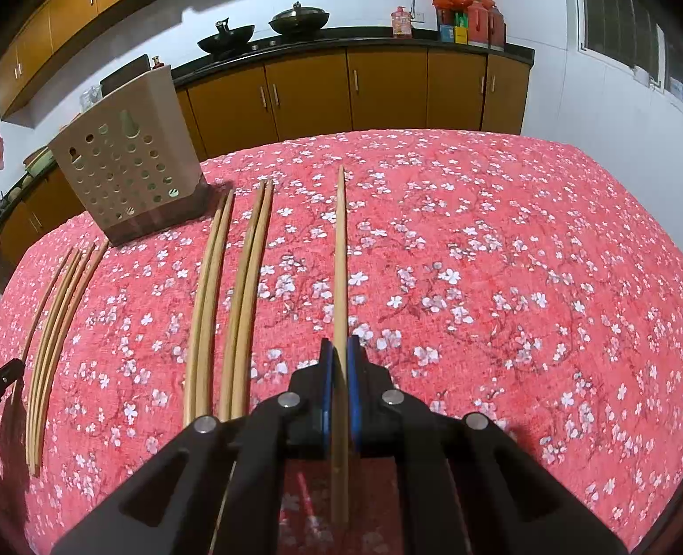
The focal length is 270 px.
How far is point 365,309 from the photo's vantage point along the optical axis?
5.75 inches

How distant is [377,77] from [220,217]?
127.0 centimetres

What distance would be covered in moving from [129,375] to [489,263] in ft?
0.800

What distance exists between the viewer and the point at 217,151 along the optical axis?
3.842 ft

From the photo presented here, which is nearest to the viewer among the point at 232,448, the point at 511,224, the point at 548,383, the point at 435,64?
the point at 232,448

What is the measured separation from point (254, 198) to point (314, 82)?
1.153m

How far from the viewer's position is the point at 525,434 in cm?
9.0

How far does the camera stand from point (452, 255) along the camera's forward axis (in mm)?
166

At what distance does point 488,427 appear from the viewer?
6.0cm

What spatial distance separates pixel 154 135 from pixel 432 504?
0.850 feet

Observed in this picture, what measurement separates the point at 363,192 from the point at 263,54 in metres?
1.180

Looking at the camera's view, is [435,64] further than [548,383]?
Yes

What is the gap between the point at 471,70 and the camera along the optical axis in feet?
3.380

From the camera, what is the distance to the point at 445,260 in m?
0.165

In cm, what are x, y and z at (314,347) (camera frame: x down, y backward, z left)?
(3.5, -13.4, 1.4)

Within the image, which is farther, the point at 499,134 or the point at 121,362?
the point at 499,134

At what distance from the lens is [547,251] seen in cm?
16.3

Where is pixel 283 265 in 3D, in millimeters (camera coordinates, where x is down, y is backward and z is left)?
(-8, -173, 37)

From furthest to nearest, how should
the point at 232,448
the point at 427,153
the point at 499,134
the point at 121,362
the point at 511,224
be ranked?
the point at 499,134 → the point at 427,153 → the point at 511,224 → the point at 121,362 → the point at 232,448

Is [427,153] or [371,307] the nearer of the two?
[371,307]

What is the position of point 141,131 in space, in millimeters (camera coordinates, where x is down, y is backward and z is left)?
(-116, -148, 158)

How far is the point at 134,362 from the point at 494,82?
5.993ft

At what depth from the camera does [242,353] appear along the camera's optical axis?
0.431 ft
